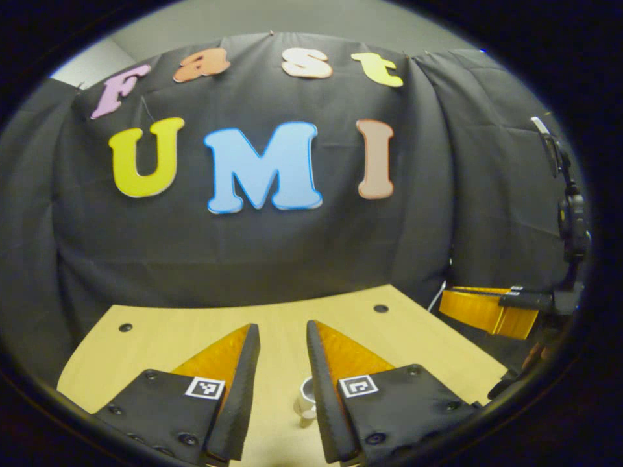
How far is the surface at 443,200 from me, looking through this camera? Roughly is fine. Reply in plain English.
I'd say 26 inches.
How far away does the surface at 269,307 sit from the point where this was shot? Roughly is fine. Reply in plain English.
It's 23 inches away.
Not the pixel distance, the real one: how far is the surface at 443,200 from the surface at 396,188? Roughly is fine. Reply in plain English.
Approximately 10 inches.
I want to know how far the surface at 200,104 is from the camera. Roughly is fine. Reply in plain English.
Roughly 14 inches from the viewpoint.
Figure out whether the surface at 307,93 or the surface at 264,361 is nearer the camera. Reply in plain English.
The surface at 264,361 is the nearer one.
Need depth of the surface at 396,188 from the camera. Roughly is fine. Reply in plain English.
Somewhere near 24 inches.
